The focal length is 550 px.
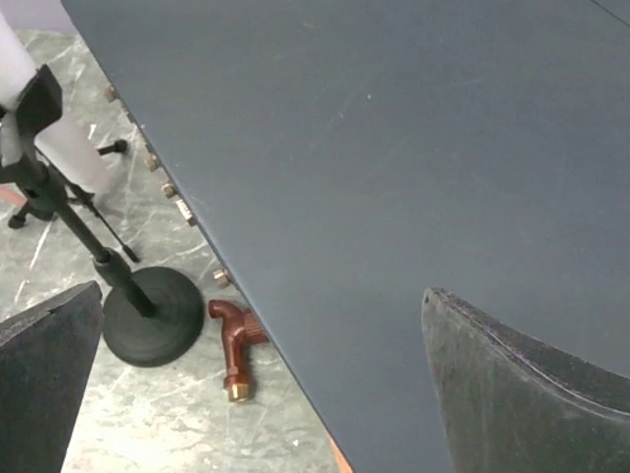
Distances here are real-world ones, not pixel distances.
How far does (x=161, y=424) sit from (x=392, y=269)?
0.372m

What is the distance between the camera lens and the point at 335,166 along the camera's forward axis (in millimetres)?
291

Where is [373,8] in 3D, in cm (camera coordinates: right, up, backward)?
(3.6, 14.3, -34.4)

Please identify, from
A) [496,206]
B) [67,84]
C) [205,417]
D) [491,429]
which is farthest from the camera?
[67,84]

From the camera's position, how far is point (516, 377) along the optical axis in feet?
0.297

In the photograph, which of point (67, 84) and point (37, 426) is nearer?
point (37, 426)

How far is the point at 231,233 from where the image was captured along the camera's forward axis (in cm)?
27.6

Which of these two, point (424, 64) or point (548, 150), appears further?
point (424, 64)

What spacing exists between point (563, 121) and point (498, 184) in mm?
55

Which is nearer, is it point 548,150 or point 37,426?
point 37,426

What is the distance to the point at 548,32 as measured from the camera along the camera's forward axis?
0.326m

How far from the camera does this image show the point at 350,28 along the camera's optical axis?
33.7 centimetres

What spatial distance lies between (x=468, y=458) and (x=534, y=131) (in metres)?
0.224

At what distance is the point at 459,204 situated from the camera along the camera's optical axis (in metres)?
0.277

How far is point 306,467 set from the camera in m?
0.516

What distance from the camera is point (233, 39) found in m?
0.338

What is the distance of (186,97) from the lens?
319 millimetres

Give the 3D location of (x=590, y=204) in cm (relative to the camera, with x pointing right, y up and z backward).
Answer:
(13.2, 1.5, -27.4)

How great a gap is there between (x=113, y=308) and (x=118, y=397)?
0.304 feet

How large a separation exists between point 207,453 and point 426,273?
1.177 ft

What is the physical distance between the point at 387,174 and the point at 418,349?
92 mm

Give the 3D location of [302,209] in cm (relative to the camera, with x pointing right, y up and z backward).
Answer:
(-0.7, 1.4, -28.0)

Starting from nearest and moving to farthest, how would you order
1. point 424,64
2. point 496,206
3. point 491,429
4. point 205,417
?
point 491,429, point 496,206, point 424,64, point 205,417
